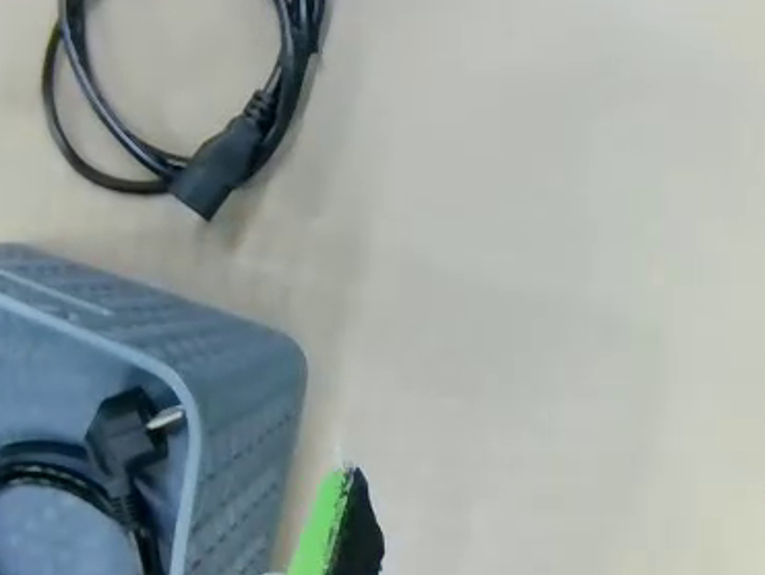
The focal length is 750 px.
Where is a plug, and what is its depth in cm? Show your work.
Location: (220, 166)
Endpoints: (186, 204), (274, 107)
Span in the image = sqrt((274 - 186)**2 + (204 - 107)**2) = 131 px
True span ~ 5.6 cm
Distance = focal length * true span / span in the image = 750 * 5.6 / 131 = 32.1 cm
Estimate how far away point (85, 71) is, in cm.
33.3
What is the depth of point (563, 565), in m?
0.336
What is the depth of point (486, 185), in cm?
32.5
